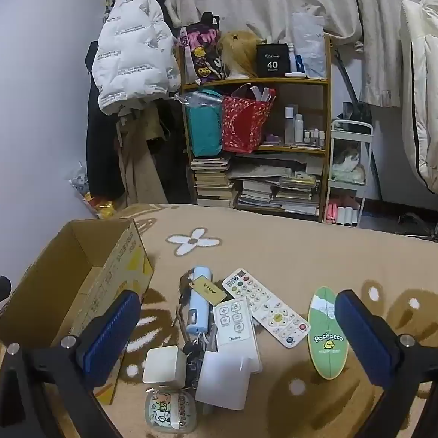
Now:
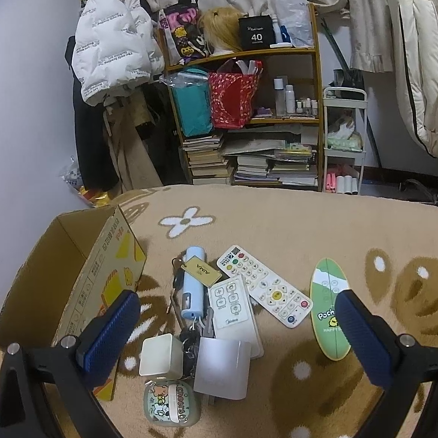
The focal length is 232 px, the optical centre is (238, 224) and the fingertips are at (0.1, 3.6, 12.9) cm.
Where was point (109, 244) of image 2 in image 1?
[123, 256]
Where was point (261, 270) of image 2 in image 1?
[264, 294]
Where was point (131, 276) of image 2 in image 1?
[138, 288]
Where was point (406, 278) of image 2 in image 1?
[398, 308]
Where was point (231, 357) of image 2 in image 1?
[233, 370]
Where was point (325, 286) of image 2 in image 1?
[323, 311]
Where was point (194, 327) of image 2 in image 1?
[198, 341]
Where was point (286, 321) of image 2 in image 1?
[285, 341]
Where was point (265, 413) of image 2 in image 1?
[261, 424]
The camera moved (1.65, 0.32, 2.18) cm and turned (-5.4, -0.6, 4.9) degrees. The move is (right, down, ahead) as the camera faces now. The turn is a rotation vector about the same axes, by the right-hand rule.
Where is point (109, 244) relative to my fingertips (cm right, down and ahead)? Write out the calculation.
In image 1: (123, 256)
Lens distortion: too large to triangulate
Estimated depth ≈ 26.6 cm
Right of the camera ≈ -16.6 cm
Down from the camera ≈ 2.6 cm
Offset = (right, down, depth) − fingertips = (-16.6, 2.6, 26.6) − (0.1, 3.6, 12.9) = (-16.7, -1.0, 13.7) cm
If I closed now, would that point be between the fingertips? no
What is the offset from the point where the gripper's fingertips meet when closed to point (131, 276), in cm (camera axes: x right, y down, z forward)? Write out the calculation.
In image 1: (138, 288)
Lens distortion: too large to triangulate
Estimated depth ≈ 30.9 cm
Right of the camera ≈ -15.8 cm
Down from the camera ≈ 7.6 cm
Offset = (right, down, depth) − fingertips = (-15.8, 7.6, 30.9) − (0.1, 3.6, 12.9) = (-15.9, 4.0, 18.0) cm
If I closed now, would that point be between the fingertips? no
